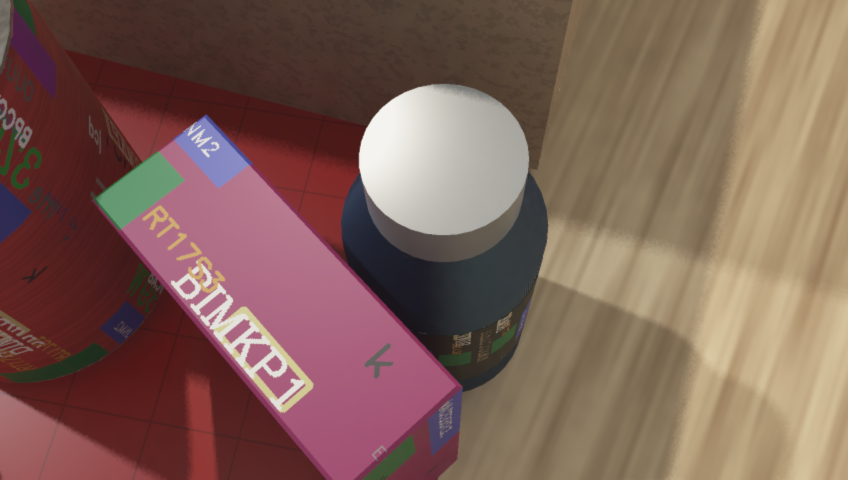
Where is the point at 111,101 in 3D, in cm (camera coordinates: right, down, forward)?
(-9.7, -4.3, 27.4)

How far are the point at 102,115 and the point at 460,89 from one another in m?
0.092

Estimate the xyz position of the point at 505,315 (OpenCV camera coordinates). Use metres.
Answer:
(0.017, 0.016, 0.185)

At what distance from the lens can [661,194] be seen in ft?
0.846

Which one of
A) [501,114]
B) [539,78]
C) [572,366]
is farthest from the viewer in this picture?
[572,366]

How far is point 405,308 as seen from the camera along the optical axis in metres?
0.175

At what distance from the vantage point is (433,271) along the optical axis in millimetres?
166

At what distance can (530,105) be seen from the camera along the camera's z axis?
0.231 m

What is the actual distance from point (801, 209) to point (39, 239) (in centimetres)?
20.2

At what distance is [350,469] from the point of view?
14.6cm

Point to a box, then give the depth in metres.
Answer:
(287,312), 0.157 metres

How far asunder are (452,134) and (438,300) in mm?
33

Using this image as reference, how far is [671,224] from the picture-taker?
254 mm

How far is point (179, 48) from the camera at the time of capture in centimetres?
25.9

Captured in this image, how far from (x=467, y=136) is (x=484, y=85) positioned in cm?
7.4

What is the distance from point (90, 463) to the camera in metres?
0.232

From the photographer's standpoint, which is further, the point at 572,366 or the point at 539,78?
the point at 572,366

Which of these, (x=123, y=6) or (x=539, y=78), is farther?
(x=123, y=6)
